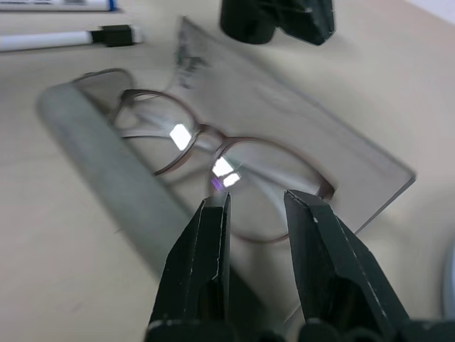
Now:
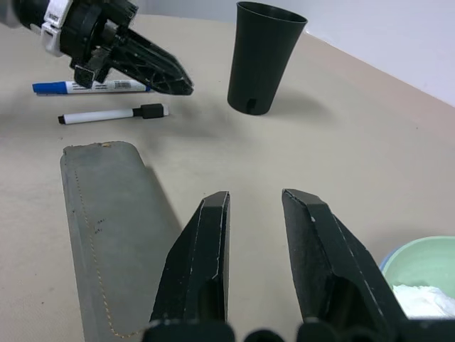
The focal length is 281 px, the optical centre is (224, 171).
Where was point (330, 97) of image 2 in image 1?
[342, 24]
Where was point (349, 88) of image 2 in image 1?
[363, 14]
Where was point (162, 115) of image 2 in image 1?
[132, 42]
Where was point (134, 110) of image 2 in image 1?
[92, 33]
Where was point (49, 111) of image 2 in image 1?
out of view
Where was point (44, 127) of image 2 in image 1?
out of view
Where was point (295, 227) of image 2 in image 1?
on the gripper
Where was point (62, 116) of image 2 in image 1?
out of view
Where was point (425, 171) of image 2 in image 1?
out of view
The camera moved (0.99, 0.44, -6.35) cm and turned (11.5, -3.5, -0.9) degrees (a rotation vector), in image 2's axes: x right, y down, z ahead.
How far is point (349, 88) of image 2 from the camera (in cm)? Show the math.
In image 1: (363, 14)
Lens distortion: small
With the camera's turn undone = (363, 14) rotated by (-11.5, 3.5, 0.9) degrees = (374, 80)
Shift in x = 374 - 349 = 25 px
Pixels from centre = 374 - 224 = 150 px
Depth = (focal length × move right - pixels from centre × move ahead) / shift = (281 × 0.99 - 150 × (-6.35)) / 25 = (278.19 - (-952.5)) / 25 = 1230.69 / 25 = 49.2 cm
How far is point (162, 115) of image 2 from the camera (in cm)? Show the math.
In image 1: (132, 42)
Lens distortion: small
With the camera's turn undone = (132, 42) rotated by (-11.5, 3.5, 0.9) degrees = (158, 106)
Shift in y = 106 - 115 = -9 px, too small to triangulate
Depth ≈ 30.5 cm
